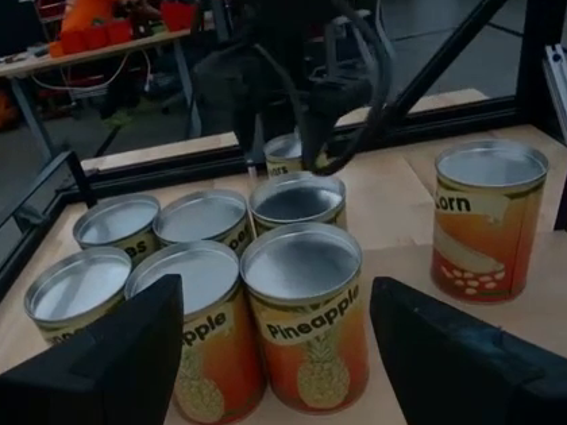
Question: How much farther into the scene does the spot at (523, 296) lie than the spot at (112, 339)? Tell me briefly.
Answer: That's about 26.1 centimetres.

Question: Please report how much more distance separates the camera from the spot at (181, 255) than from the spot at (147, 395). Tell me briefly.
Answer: It's 18.9 centimetres deeper.

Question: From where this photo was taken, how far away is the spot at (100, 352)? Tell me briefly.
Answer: Depth: 6.3 centimetres.

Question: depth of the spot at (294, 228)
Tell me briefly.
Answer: The camera is 26.8 centimetres from the spot at (294, 228).

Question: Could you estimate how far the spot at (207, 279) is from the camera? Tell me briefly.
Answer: Roughly 24.1 centimetres.

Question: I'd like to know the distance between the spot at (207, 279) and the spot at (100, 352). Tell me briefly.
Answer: Close to 17.9 centimetres.

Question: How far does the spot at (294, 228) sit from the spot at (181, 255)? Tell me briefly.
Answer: Close to 7.1 centimetres.

